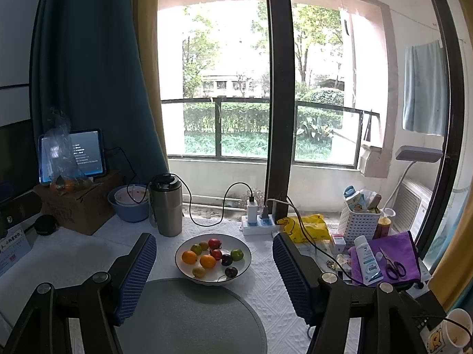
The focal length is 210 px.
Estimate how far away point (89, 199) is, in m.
0.534
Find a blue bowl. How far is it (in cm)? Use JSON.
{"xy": [132, 207], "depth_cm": 58.3}
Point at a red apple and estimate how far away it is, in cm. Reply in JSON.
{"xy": [214, 243], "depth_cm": 51.2}
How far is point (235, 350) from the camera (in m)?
0.258
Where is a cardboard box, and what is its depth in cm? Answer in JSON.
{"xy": [80, 200], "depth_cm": 49.4}
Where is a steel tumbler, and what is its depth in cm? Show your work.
Position in the image: (166, 206)
Edges: (150, 205), (182, 205)
Size in the image = 182 - 150 = 32 px
Real size ≈ 8.8 cm
Depth = focal length * real size / size in the image = 210 * 8.8 / 32 = 57.8 cm
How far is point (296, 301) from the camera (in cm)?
8.0
